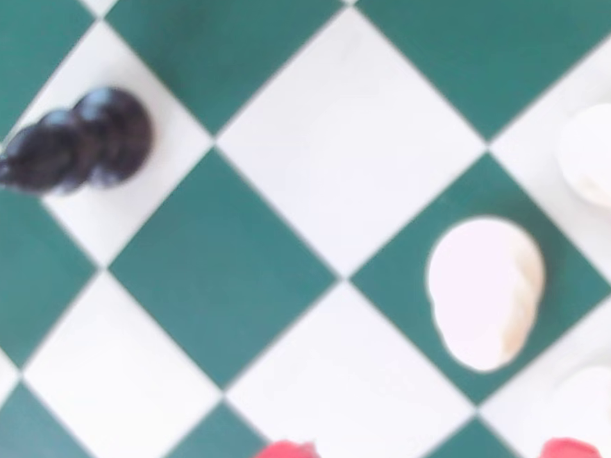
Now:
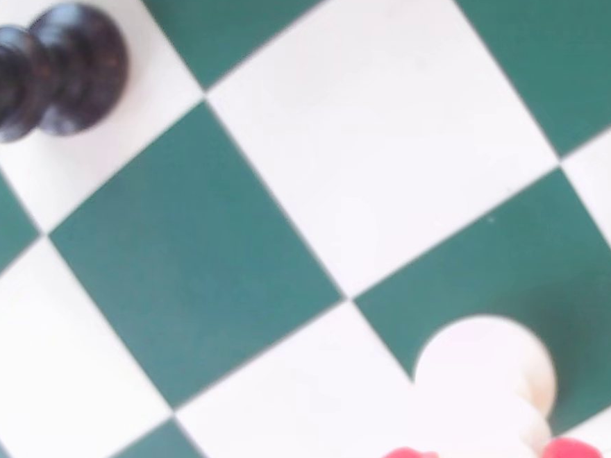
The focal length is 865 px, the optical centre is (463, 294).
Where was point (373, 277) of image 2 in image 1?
[360, 259]
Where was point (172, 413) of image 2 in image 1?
[222, 394]
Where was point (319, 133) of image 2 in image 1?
[303, 156]
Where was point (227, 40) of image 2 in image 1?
[225, 98]
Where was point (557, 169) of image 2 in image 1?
[486, 152]
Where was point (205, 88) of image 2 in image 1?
[213, 136]
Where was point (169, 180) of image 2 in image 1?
[197, 209]
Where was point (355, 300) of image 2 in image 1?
[350, 279]
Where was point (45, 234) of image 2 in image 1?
[104, 268]
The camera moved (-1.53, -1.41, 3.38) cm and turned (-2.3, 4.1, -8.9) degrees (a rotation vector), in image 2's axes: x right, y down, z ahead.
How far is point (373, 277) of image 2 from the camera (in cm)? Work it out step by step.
In image 1: (360, 259)
Lens distortion: small
Corrected for the turn = (360, 259) rotated by (2.3, -4.1, 8.9) degrees = (306, 203)
Disparity in y = 203 − 277 = -74 px
Pixels from centre = 203 − 294 = -91 px
Depth = (focal length × move down − pixels from centre × move ahead) ÷ disparity = (865 × (-1.41) − (-91) × 3.38) ÷ (-74) = (-1219.65 − (-307.58)) ÷ (-74) = -912.07 ÷ (-74) = 12.3 cm
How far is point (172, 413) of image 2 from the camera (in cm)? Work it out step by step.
In image 1: (222, 394)
Lens distortion: too large to triangulate
Depth by eye ≈ 13.2 cm
